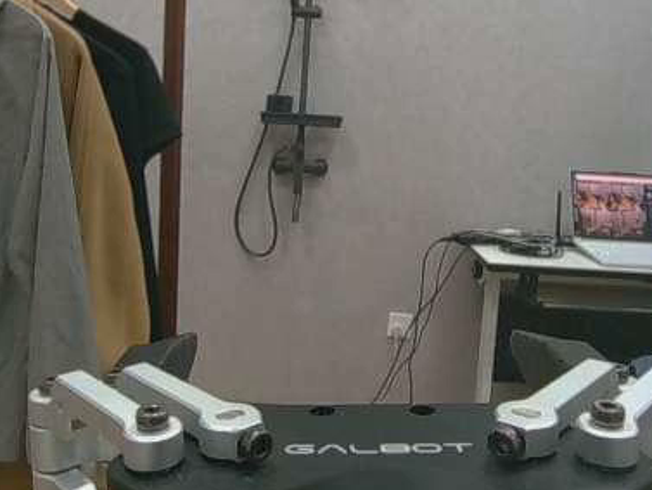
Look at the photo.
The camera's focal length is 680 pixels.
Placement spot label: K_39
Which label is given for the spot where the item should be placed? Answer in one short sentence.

The item should go to the spot labelled K_39.

The spot at pixel 467,144 — depth? Answer in a sentence.

The image puts the spot at pixel 467,144 at a depth of 241 cm.

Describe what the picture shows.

A robot's black and silver hardware is in the foreground of a room with hanging clothes on the left, a black shower fixture on a grey wall, and a laptop on a table at the right.

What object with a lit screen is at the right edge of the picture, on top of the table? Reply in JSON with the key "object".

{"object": "laptop"}

Quick one: depth of the garment @ 132,103? Tell me briefly.

The depth of the garment @ 132,103 is 109 cm.

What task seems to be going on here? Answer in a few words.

Unclear; no object is being handled

